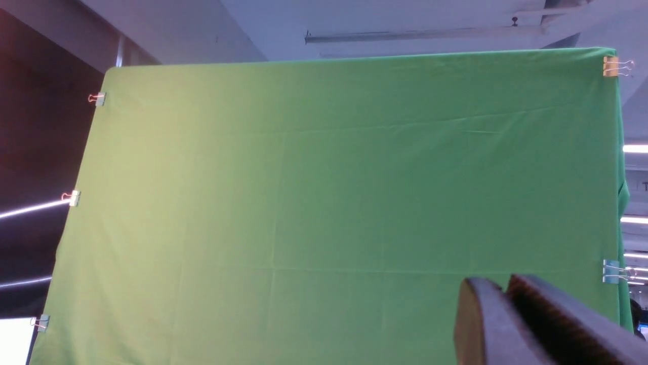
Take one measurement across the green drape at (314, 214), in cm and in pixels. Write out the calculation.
Real size ≈ 99.9 cm
Endpoints: (66, 224), (627, 202)
Size in pixels = √((627 − 66)² + (224 − 202)²) = 561 px
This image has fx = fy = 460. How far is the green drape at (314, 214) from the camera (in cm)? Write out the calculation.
Depth = focal length × real size ÷ size in pixels = 460 × 99.9 ÷ 561 = 81.9 cm
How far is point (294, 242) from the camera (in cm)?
78.9
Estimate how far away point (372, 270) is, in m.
0.74
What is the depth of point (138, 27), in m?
2.80
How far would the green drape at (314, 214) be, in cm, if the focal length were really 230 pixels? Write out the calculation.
Depth = focal length × real size ÷ size in pixels = 230 × 99.9 ÷ 561 = 41.0 cm
